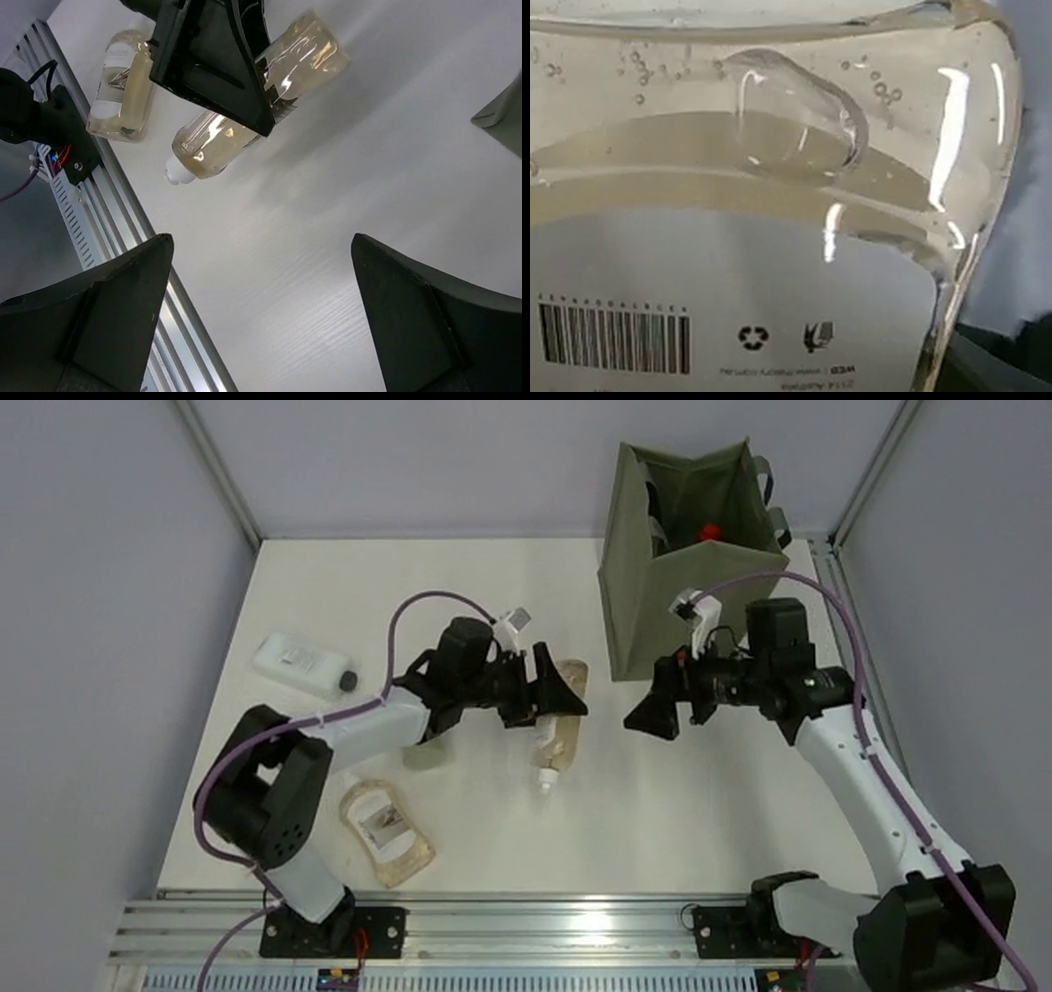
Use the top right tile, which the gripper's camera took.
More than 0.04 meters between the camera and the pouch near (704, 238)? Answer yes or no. yes
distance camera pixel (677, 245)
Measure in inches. approximately 3.5 inches
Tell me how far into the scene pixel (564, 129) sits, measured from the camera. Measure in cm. approximately 8.7 centimeters
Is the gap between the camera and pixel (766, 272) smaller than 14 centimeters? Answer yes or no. yes
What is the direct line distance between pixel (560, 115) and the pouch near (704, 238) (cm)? approximately 2.4 centimeters
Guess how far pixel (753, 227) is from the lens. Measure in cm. approximately 9.1 centimeters
